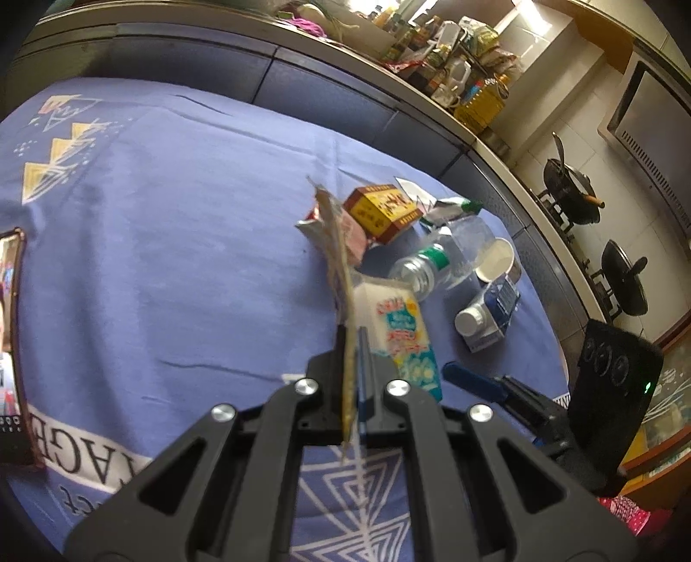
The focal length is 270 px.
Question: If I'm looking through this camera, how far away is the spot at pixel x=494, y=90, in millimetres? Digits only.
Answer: 811

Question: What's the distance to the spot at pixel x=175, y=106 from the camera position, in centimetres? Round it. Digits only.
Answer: 24

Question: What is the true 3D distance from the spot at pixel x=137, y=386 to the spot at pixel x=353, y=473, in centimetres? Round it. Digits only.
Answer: 14

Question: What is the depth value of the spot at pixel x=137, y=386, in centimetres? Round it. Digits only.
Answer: 10

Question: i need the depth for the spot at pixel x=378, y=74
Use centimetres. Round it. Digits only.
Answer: 53

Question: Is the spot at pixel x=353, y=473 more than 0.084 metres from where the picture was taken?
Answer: yes

